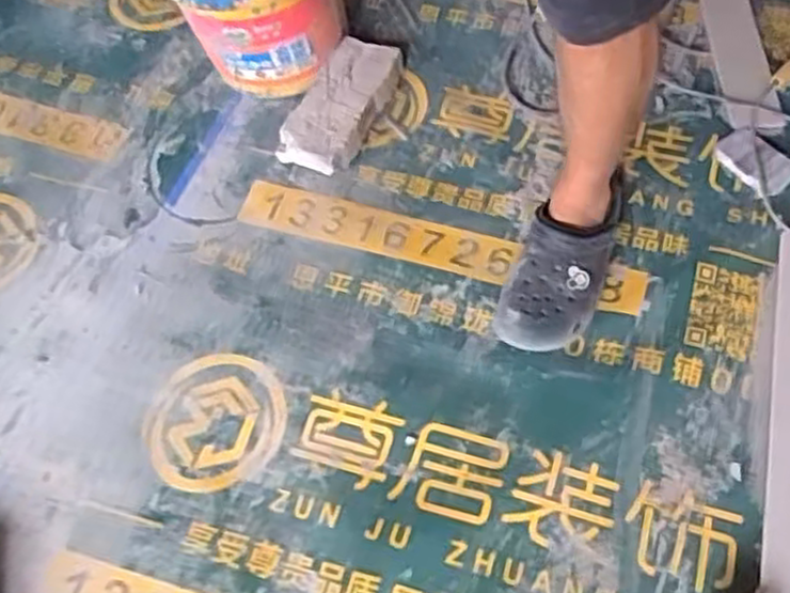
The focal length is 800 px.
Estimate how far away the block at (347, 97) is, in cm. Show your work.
Edges: (379, 44), (301, 167)
Actual size ~ 20.9 cm
Size in the image = sqrt((379 - 301)**2 + (167 - 44)**2) = 146 px
Depth = focal length * actual size / size in the image = 800 * 20.9 / 146 = 114.5 cm
